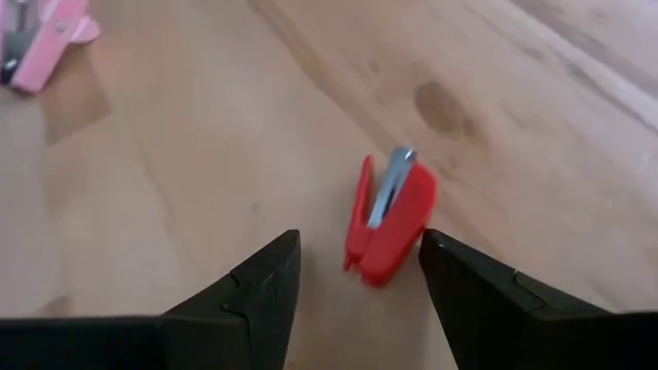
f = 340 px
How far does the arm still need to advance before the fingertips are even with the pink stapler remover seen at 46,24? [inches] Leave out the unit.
3.0

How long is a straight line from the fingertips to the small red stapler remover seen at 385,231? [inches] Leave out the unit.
0.3

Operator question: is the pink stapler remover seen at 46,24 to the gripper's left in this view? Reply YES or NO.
YES

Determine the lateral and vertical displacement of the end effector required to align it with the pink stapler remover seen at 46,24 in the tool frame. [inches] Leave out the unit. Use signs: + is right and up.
(-5.7, 2.8)

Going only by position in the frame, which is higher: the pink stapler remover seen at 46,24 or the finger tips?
the pink stapler remover seen at 46,24

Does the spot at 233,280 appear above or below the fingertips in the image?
below

